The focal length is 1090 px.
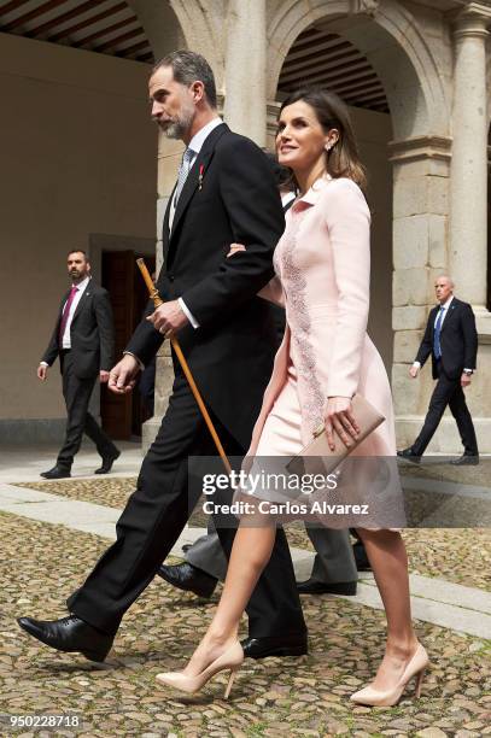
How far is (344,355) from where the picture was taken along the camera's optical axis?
105 inches

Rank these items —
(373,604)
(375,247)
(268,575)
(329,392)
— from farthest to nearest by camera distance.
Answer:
(375,247)
(373,604)
(268,575)
(329,392)

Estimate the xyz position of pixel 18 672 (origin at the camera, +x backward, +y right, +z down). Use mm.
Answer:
(-3014, -626, 837)

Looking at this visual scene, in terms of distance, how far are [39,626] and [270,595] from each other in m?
0.66

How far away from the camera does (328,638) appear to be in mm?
3459

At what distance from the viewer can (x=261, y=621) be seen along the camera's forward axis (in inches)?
124

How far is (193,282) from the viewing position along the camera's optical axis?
315cm

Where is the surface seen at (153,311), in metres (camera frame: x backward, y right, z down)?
(-3.28, -0.28, -0.17)

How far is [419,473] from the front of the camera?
8875 mm

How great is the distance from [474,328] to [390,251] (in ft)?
25.3

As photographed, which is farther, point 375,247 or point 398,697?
point 375,247

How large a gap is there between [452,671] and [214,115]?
1.77 meters

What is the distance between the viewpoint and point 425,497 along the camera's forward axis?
7.29 m

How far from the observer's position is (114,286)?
13.8m

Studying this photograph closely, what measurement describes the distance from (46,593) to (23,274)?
934 cm

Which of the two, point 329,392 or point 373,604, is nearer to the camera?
point 329,392

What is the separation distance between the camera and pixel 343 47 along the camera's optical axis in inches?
546

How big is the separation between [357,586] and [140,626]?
104 cm

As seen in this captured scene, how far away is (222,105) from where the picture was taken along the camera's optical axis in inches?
387

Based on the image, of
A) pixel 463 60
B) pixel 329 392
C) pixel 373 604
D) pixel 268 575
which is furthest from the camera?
pixel 463 60

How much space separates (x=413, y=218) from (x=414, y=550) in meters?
6.89

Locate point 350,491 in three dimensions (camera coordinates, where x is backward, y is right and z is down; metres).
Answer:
(-2.75, 0.26, 0.31)

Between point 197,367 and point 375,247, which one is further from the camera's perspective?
point 375,247
